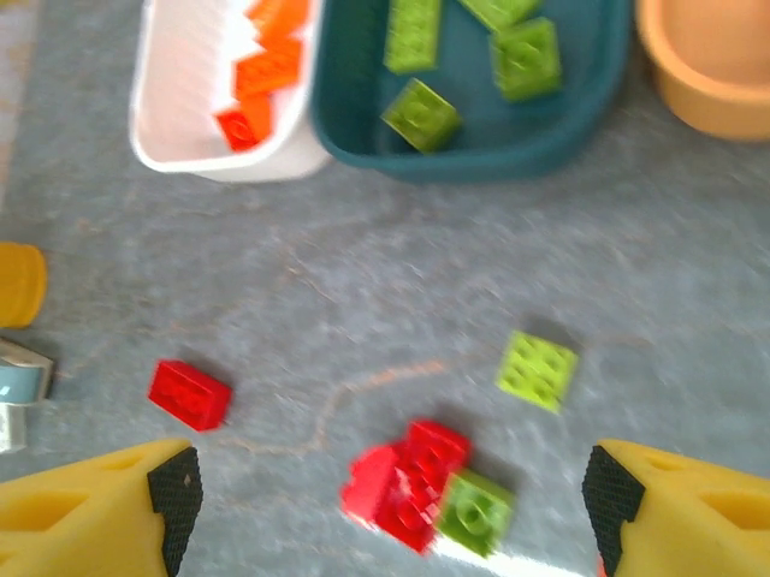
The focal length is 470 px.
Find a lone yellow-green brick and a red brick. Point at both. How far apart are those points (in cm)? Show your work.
Lone yellow-green brick: at (538, 368), depth ~ 24.1 cm
Red brick: at (188, 393), depth ~ 34.6 cm
Difference in the image plane ~ 22.8 cm
Depth difference = 34.6 - 24.1 = 10.5 cm
Total distance = sqrt(difference in the image plane**2 + depth difference**2) = sqrt(22.8**2 + 10.5**2) = 25.1 cm
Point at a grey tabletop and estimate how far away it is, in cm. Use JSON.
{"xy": [723, 299], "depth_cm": 22.5}
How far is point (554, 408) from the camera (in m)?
0.234
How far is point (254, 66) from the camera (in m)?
0.367
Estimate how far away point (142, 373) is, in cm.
40.1
